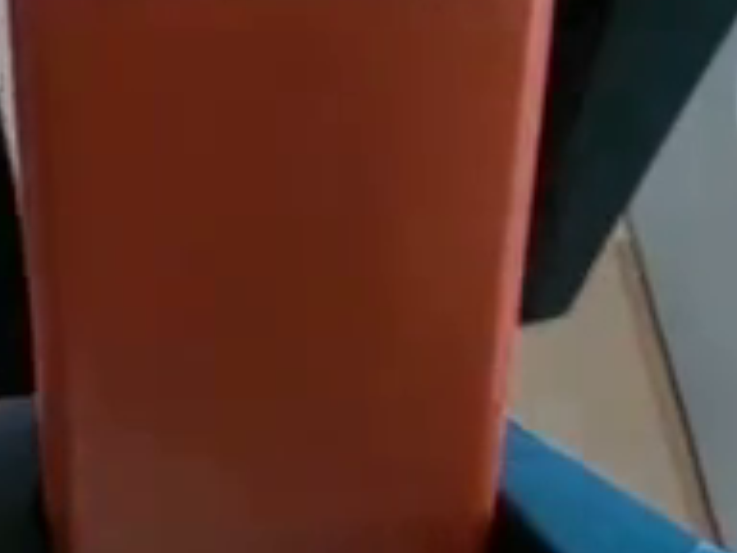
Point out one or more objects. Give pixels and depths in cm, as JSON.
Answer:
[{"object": "matt red wooden block", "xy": [282, 309], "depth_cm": 7.4}]

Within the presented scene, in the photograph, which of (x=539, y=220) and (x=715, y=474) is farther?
(x=715, y=474)

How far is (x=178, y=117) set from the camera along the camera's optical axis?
0.07 meters

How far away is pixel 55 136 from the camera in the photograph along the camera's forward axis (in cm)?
6.7

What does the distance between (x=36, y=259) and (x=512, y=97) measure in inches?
1.11

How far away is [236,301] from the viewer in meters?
0.07

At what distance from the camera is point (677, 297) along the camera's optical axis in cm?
38.0

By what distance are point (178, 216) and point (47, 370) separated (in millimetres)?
13

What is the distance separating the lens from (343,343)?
76 mm

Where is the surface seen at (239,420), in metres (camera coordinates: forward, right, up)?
(0.077, -0.008, -0.009)

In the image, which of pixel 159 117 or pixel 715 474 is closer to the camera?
pixel 159 117

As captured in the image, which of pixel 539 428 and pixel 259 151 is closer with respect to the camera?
pixel 259 151

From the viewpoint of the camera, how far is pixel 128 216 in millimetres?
69

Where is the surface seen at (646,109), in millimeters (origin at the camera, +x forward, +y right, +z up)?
(85, 17, 11)

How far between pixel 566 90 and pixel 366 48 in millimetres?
20

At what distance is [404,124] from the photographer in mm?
70

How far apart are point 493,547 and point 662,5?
3.6cm

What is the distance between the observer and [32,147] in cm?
6.7
